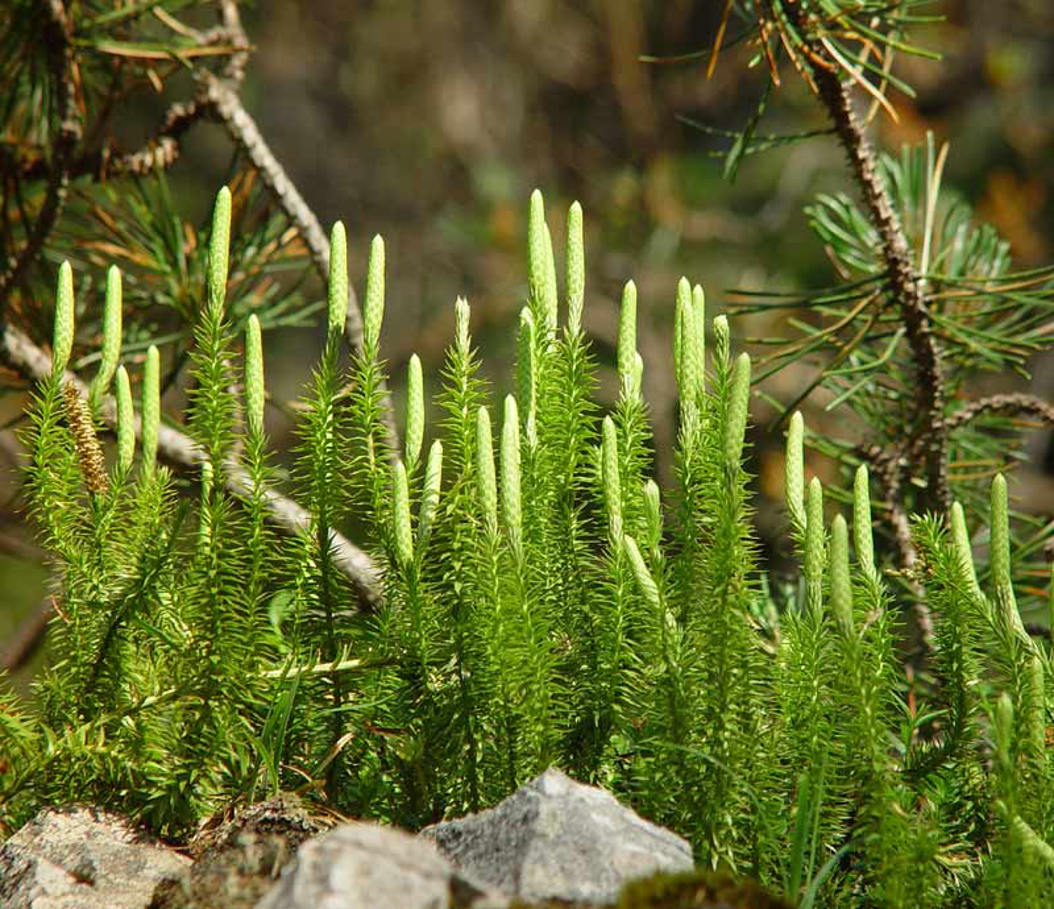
From end to end, how long is the pale green spore cone located at (x=511, y=477) in cm? Format: JSON
=> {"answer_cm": 3}
Which is further into the scene, the pale green spore cone located at (x=511, y=477) or the pine branch located at (x=895, y=265)? Format: JSON
=> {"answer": "pine branch"}
